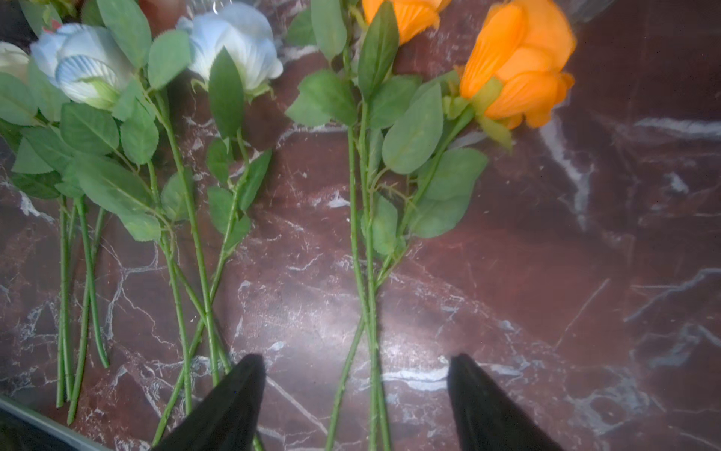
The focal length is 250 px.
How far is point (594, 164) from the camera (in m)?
0.180
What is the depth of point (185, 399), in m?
0.258
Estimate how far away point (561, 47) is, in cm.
14.6
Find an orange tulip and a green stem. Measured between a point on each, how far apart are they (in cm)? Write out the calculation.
Orange tulip: pixel (524, 47), depth ~ 14.7 cm
Green stem: pixel (79, 370), depth ~ 30.9 cm
Difference across the image ~ 51.0 cm
Depth difference = 30.9 - 14.7 = 16.2 cm
Straight-line distance = sqrt(difference across the image**2 + depth difference**2) = sqrt(51.0**2 + 16.2**2) = 53.5 cm
